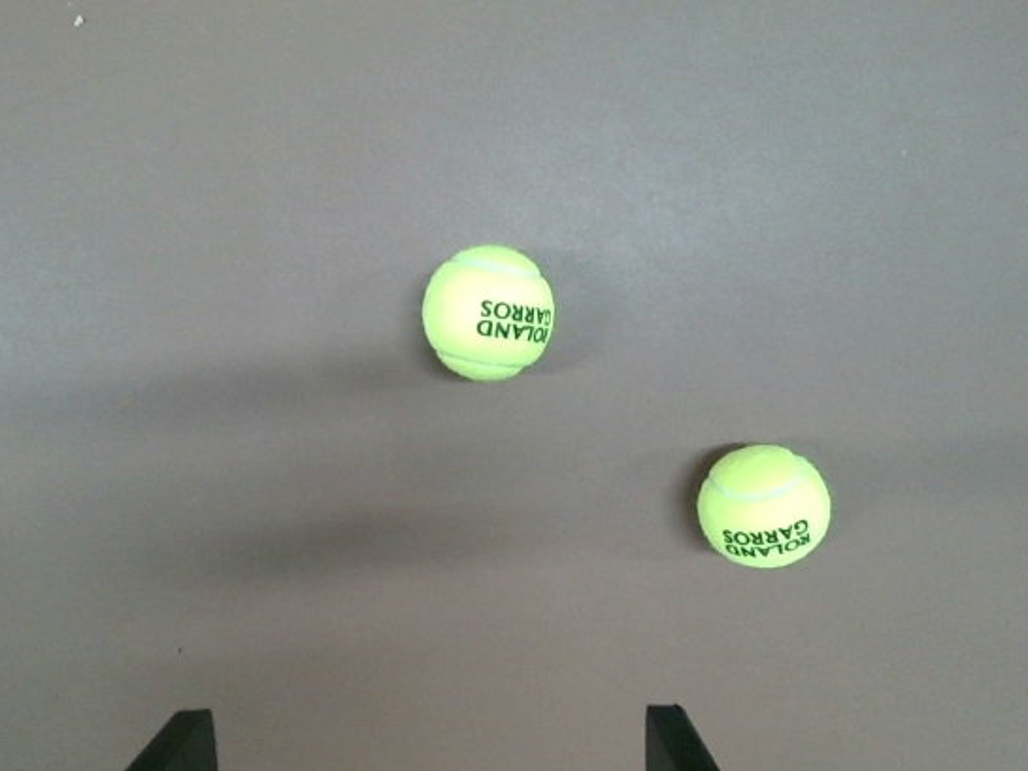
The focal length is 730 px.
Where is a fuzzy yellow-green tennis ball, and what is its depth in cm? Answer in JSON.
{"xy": [489, 306], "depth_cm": 34.6}
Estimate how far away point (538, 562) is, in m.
0.444
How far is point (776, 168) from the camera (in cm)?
39.0
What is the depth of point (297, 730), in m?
0.473
